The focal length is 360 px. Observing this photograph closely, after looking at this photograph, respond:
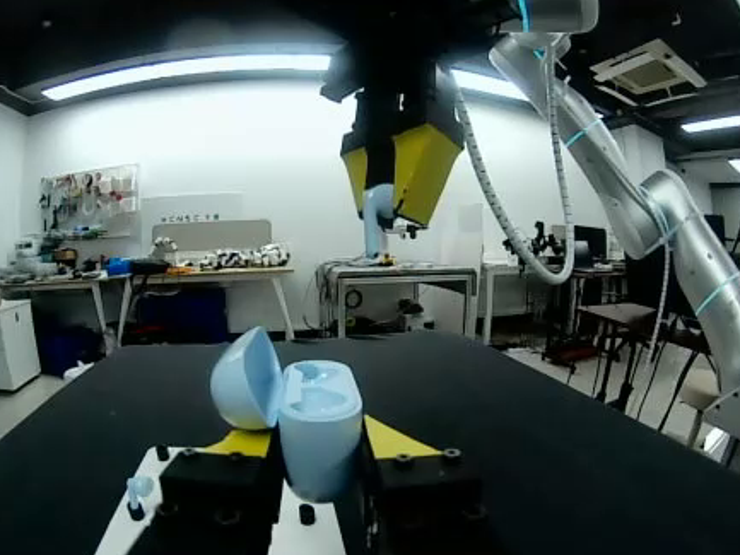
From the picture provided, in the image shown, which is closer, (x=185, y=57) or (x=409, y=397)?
(x=409, y=397)

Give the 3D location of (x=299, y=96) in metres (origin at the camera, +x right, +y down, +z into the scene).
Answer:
(-0.595, -1.649, 2.935)

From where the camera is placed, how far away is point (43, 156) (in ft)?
7.550

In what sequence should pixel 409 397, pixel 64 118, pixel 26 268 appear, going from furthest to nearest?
pixel 64 118 → pixel 26 268 → pixel 409 397

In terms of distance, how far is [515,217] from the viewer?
3.456 m

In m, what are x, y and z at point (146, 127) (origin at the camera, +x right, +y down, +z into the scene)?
(-1.972, -1.389, 2.590)

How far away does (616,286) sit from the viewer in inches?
106.86

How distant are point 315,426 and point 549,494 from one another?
0.826 ft

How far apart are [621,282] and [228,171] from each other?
11.706 ft

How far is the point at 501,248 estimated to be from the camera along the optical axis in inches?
132.36

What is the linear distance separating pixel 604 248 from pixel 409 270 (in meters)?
2.522

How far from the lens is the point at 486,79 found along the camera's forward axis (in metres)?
2.858

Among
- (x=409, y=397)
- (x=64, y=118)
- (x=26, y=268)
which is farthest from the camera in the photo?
(x=64, y=118)

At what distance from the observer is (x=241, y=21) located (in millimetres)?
2353

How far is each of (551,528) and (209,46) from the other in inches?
125.09

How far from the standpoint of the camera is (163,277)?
2.219m

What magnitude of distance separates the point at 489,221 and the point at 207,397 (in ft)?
10.777

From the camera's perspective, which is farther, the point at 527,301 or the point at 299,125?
the point at 527,301

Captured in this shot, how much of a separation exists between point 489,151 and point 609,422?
350.9cm

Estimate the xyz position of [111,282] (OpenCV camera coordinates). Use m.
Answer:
(-2.059, 0.032, 2.362)

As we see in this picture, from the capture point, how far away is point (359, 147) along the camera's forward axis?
0.543 feet

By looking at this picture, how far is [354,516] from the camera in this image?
0.212 m
